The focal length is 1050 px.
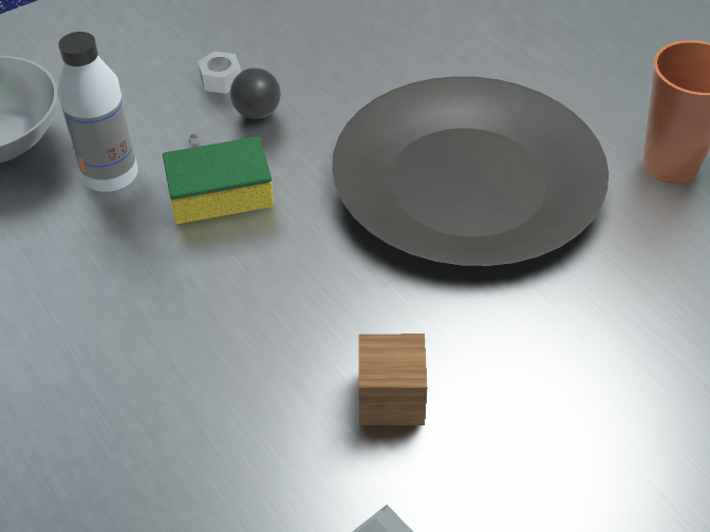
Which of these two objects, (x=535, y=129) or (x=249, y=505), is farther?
(x=535, y=129)

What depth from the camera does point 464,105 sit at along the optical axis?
1018 millimetres

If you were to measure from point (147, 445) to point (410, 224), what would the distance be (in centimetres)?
29.9

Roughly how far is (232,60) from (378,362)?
0.421m

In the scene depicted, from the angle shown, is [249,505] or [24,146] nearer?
[249,505]

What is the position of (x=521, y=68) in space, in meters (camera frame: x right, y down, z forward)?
(0.170, -0.202, 1.075)

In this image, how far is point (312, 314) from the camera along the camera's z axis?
865 mm

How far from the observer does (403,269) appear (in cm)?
89.6

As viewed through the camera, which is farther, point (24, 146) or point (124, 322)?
point (24, 146)

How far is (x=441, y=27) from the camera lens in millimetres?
1121

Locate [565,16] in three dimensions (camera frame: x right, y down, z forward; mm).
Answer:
(227, -269, 1133)

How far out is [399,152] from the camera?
0.987m

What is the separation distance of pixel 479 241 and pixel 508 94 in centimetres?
18.5

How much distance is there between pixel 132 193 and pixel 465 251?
1.013 feet

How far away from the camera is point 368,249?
911mm

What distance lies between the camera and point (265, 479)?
76.3cm

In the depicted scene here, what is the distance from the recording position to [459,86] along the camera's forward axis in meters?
1.023
